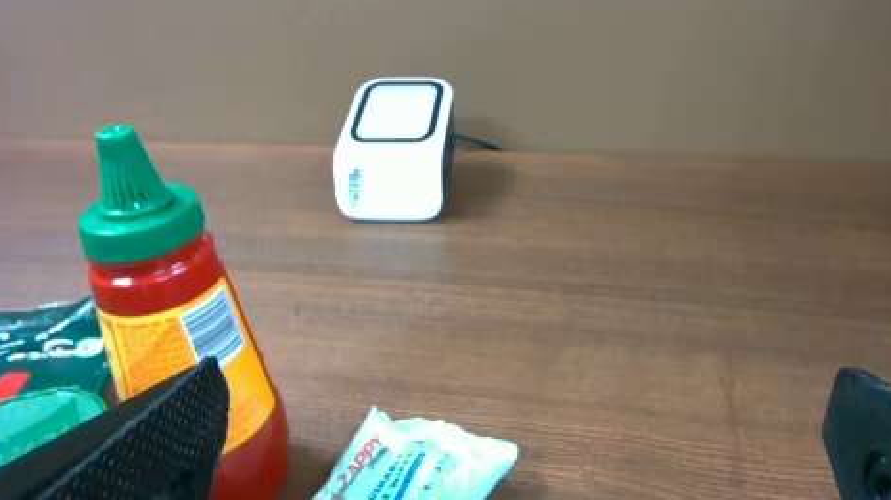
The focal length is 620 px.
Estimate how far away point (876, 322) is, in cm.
39.2
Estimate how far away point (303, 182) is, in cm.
58.7
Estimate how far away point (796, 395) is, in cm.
33.9
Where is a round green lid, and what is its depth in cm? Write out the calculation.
Pixel: (142, 219)
Endpoints: (141, 146), (141, 259)
Apparent size = 259 − 146 = 113 px
Physical size ≈ 4.1 cm
Depth = focal length × physical size ÷ apparent size = 620 × 4.1 ÷ 113 = 22.5 cm
